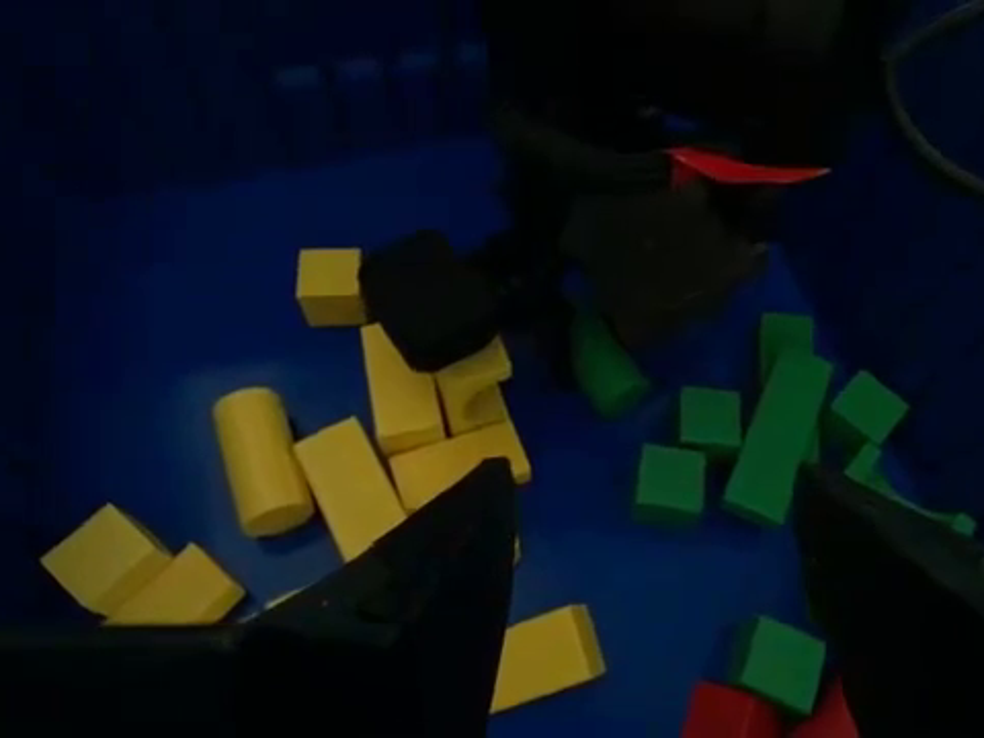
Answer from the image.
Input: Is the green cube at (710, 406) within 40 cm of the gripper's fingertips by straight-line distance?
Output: Yes
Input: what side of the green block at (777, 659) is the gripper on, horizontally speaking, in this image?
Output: left
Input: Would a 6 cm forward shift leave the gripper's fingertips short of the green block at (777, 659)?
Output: Yes
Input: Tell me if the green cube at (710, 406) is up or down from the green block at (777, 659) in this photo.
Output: up
